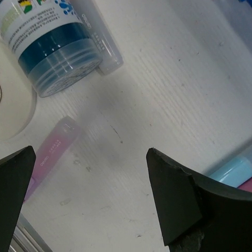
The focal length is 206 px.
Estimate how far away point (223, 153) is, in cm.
20.8
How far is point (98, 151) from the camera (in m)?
0.224
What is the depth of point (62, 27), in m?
0.146
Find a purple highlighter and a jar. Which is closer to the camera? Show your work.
Purple highlighter: at (51, 149), depth ≈ 22.6 cm
Jar: at (49, 47), depth ≈ 14.6 cm
Compare the depths: 14.6 < 22.6
Closer: jar
